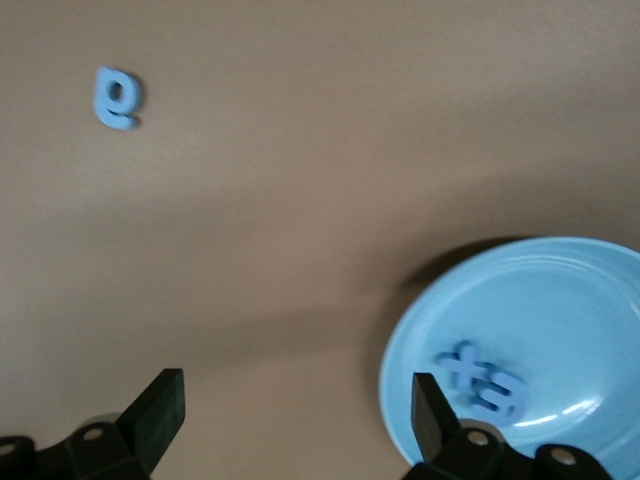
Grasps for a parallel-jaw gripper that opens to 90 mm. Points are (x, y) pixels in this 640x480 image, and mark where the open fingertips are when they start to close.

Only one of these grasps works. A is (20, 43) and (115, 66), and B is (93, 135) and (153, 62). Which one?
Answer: B

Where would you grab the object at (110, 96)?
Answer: [[84, 87], [156, 112]]

